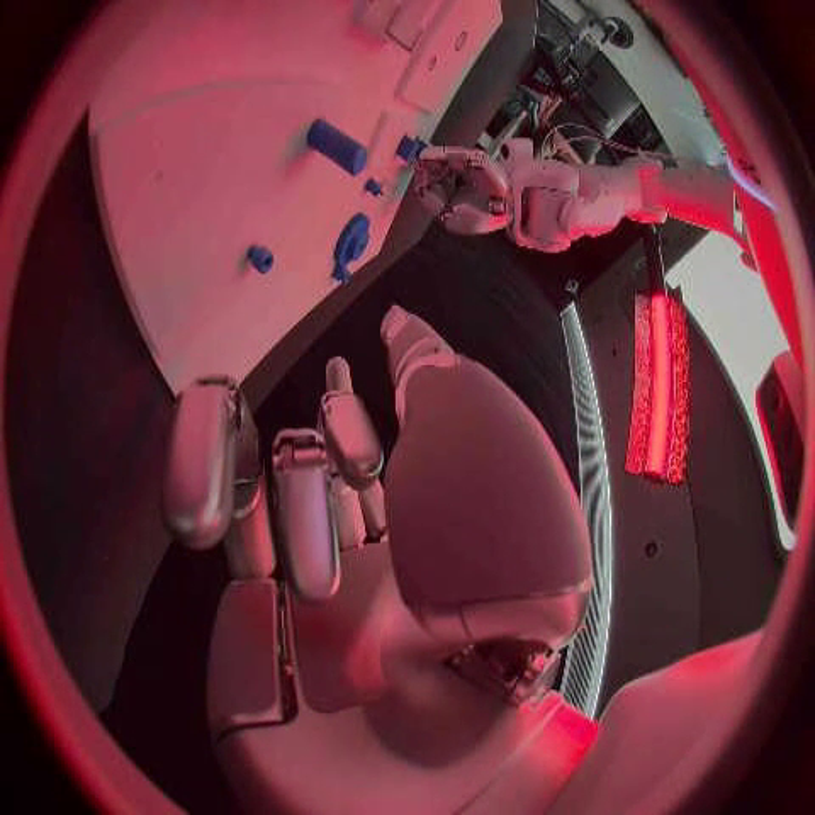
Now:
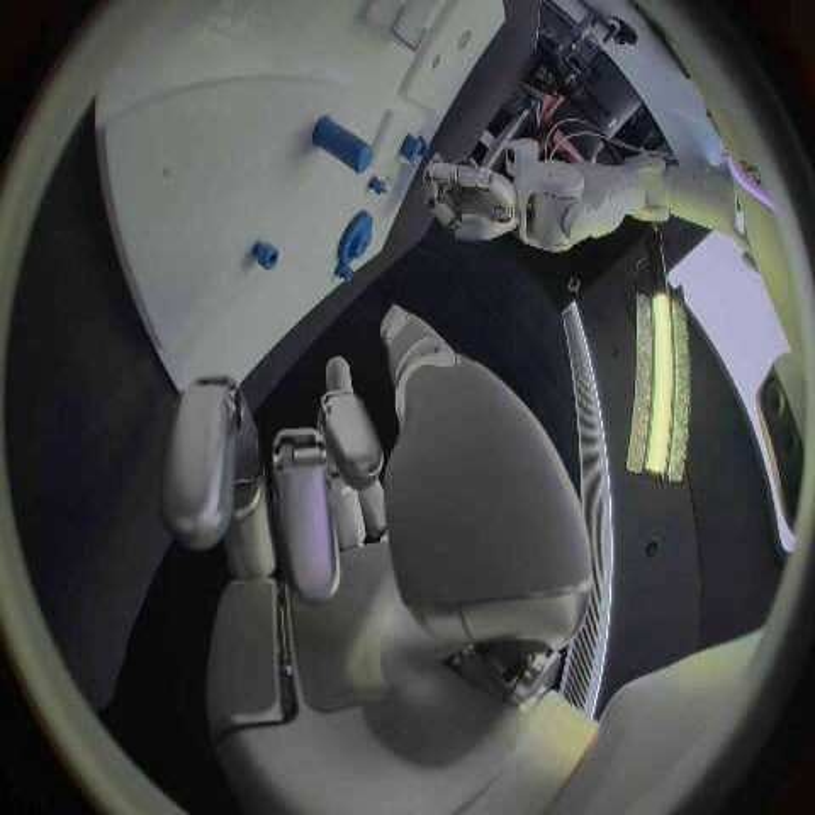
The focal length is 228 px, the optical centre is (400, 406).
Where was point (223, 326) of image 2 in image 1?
[219, 329]
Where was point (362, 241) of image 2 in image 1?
[359, 243]
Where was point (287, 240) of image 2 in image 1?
[283, 243]
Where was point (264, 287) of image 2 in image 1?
[260, 290]
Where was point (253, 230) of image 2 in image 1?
[248, 233]
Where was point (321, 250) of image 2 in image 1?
[318, 252]
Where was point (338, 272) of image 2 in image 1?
[336, 274]
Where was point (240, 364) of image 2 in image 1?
[239, 364]
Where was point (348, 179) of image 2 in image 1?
[344, 181]
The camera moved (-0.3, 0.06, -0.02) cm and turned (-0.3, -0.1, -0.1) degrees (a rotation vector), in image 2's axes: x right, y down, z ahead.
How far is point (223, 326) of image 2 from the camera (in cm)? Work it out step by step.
Same point in image 1: (219, 329)
Lens distortion: too large to triangulate
Estimated depth ≈ 14.0 cm
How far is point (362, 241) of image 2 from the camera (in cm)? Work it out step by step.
Same point in image 1: (359, 243)
Lens distortion: too large to triangulate
Estimated depth ≈ 26.1 cm
